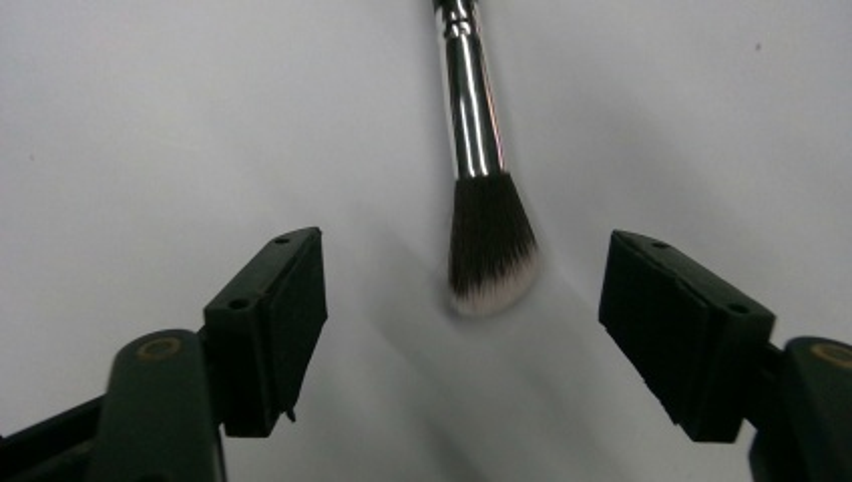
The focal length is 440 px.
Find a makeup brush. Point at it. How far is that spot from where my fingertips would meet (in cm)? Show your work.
Where the fingertips would meet: at (459, 266), depth: about 11.2 cm
Makeup brush: at (493, 239), depth: about 10.8 cm
Ahead = object depth - fingertip depth = 10.8 - 11.2 = -0.4 cm
Right of the fingertips: about 0.8 cm
Down from the fingertips: about -0.7 cm
Total distance = sqrt(ahead^2 + right^2 + down^2) = sqrt((-0.4)^2 + 0.8^2 + (-0.7)^2) = 1.1 cm
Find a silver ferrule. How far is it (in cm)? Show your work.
Position in the image: (471, 115)
Opposite edges: (445, 91), (486, 84)
Span in the image = sqrt((486 - 445)^2 + (91 - 84)^2) = 42 px
Real span: about 1.1 cm
Depth = focal length * real span / span in the image = 440 * 1.1 / 42 = 11.5 cm
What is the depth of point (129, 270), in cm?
12.7
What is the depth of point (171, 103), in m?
0.126
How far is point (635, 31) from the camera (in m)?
0.123
